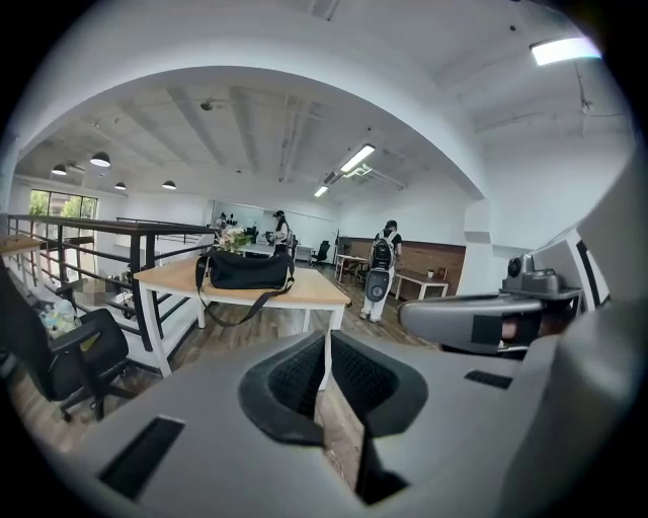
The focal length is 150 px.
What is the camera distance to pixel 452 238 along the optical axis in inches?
87.75

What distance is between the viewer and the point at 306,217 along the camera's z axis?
549.2 cm

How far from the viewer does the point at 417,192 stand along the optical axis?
2980 millimetres

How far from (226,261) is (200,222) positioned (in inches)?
245.84

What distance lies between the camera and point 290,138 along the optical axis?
2.99 metres

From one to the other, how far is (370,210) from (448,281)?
310.2cm

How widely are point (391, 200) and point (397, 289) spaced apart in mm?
2328

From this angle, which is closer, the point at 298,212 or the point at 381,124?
the point at 381,124

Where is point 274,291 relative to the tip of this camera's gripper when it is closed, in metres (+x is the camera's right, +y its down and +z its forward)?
(-0.248, 0.115, 0.609)

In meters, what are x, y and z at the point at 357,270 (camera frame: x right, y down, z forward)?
(0.965, 0.365, 4.234)

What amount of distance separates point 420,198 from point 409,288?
2.00 metres

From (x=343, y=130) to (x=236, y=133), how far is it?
9.229 feet

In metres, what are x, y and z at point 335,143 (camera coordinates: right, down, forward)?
(0.278, -2.702, 3.081)

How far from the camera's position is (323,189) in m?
4.86

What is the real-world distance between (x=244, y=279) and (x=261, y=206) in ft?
17.65

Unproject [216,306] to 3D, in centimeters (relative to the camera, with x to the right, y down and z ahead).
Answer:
(-142.2, 64.1, 172.1)

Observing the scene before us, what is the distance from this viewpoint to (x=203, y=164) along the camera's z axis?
14.316 ft

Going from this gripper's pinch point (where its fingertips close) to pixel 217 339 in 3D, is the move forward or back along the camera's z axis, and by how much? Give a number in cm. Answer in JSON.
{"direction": "forward", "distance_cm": 105.3}

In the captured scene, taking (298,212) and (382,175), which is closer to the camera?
(382,175)

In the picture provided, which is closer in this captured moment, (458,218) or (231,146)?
(458,218)

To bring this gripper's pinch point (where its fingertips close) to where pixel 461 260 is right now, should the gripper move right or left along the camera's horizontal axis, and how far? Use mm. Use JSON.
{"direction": "right", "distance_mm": 2302}

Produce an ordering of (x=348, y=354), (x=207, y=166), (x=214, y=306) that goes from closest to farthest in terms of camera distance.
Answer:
(x=348, y=354), (x=214, y=306), (x=207, y=166)

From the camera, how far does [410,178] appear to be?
10.312 ft

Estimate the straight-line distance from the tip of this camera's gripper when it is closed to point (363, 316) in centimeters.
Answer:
240.4

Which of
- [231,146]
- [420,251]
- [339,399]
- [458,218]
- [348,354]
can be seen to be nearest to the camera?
[348,354]

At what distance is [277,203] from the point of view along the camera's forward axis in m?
5.40

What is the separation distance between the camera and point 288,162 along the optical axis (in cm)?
421.5
